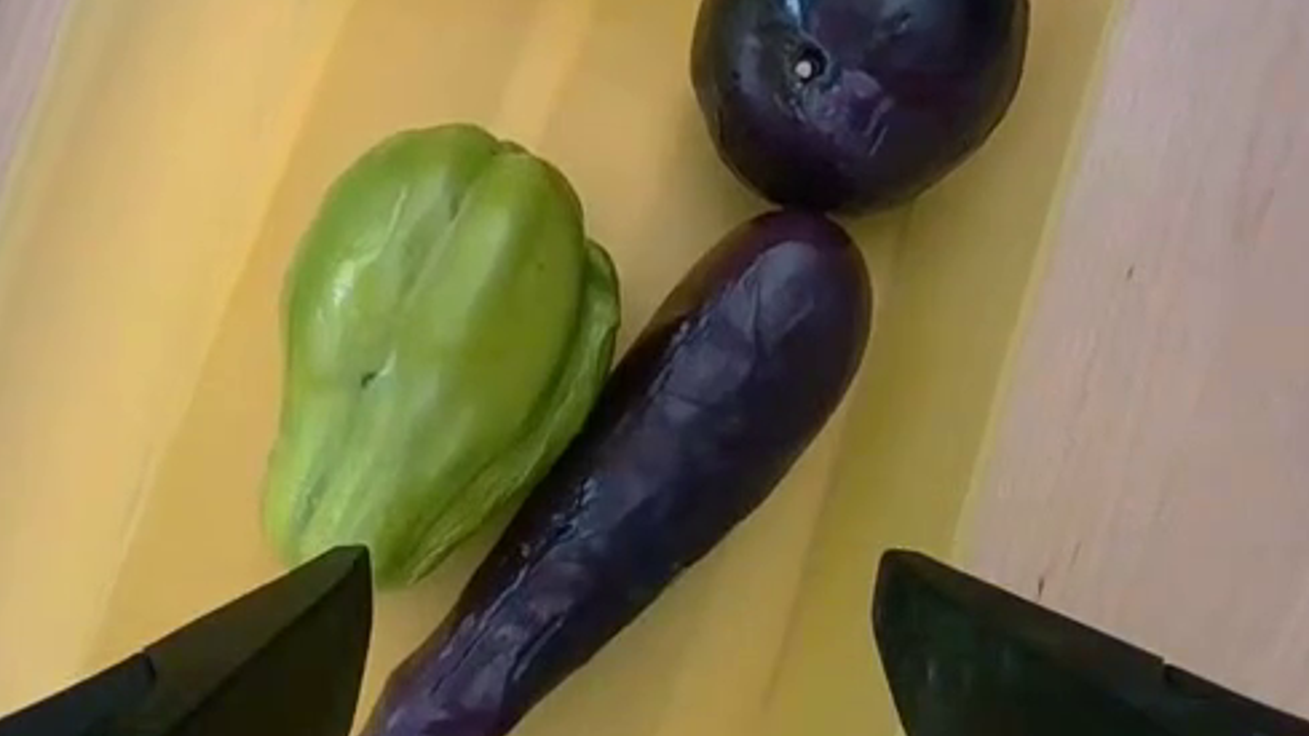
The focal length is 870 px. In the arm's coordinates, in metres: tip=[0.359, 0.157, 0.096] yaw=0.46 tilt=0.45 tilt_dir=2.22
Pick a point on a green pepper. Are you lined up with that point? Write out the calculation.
Green pepper: at (434, 343)
Where the gripper would land: (635, 557)
Offset right in the image ≈ -0.038 m
Offset up in the image ≈ 0.041 m
Image right, in the arm's axes = (cos(yaw), sin(yaw)) = (cos(0.46), sin(0.46)) = (0.896, 0.444)
Image up, in the arm's axes = (-sin(yaw), cos(yaw)) = (-0.444, 0.896)
Move = offset right × image right + offset up × image up = -0.038 × (0.896, 0.444) + 0.041 × (-0.444, 0.896) = (-0.052, 0.020) m
Goal = tip + move = (0.359, 0.157) + (-0.052, 0.020) = (0.307, 0.177) m
Length of the move = √((-0.052)² + 0.020²) = 0.056 m
Lined up (within 0.02 m)? 0.056 ≥ 0.02, so no
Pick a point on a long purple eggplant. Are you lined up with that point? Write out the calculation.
Long purple eggplant: at (627, 507)
Where the gripper would land: (635, 557)
Offset right in the image ≈ -0.002 m
Offset up in the image ≈ 0.010 m
Image right, in the arm's axes = (cos(yaw), sin(yaw)) = (cos(0.46), sin(0.46)) = (0.896, 0.444)
Image up, in the arm's axes = (-sin(yaw), cos(yaw)) = (-0.444, 0.896)
Move = offset right × image right + offset up × image up = -0.002 × (0.896, 0.444) + 0.010 × (-0.444, 0.896) = (-0.006, 0.008) m
Goal = tip + move = (0.359, 0.157) + (-0.006, 0.008) = (0.353, 0.165) m
Length of the move = √((-0.006)² + 0.008²) = 0.010 m
Lined up (within 0.02 m)? 0.010 < 0.02, so yes
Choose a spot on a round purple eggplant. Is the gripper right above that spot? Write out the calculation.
Round purple eggplant: at (860, 62)
Where the gripper would land: (635, 557)
Offset right in the image ≈ 0.045 m
Offset up in the image ≈ 0.095 m
Image right, in the arm's axes = (cos(yaw), sin(yaw)) = (cos(0.46), sin(0.46)) = (0.896, 0.444)
Image up, in the arm's axes = (-sin(yaw), cos(yaw)) = (-0.444, 0.896)
Move = offset right × image right + offset up × image up = 0.045 × (0.896, 0.444) + 0.095 × (-0.444, 0.896) = (-0.002, 0.105) m
Goal = tip + move = (0.359, 0.157) + (-0.002, 0.105) = (0.357, 0.262) m
Length of the move = √((-0.002)² + 0.105²) = 0.105 m
Lined up (within 0.02 m)? 0.105 ≥ 0.02, so no
